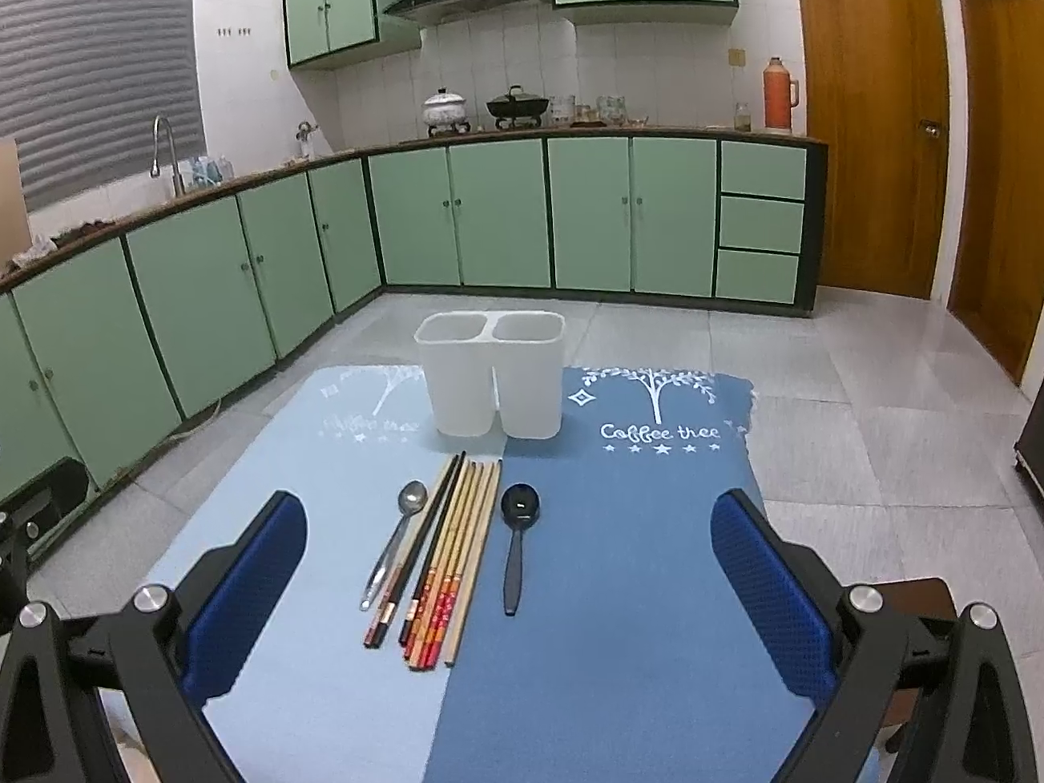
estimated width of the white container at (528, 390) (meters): 0.068
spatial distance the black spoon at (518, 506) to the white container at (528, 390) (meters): 0.126
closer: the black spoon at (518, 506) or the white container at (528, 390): black spoon
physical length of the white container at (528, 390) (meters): 0.139
